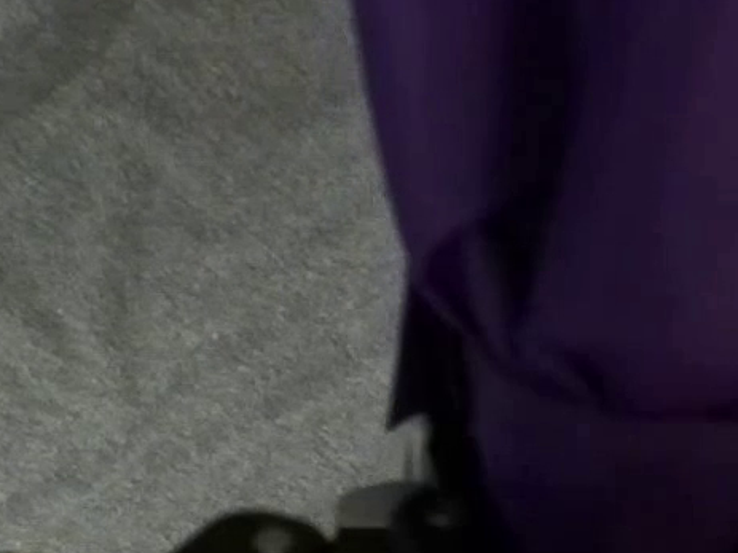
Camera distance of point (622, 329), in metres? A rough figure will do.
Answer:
I'd say 0.13 metres.
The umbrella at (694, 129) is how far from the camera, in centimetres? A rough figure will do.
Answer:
Approximately 12 centimetres.
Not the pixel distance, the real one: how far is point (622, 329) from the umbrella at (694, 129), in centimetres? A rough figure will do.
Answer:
Roughly 2 centimetres.
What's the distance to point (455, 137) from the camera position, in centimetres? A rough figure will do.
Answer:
Around 14 centimetres.
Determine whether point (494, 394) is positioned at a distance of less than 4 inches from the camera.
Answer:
no
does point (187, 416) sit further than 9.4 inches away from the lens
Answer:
yes
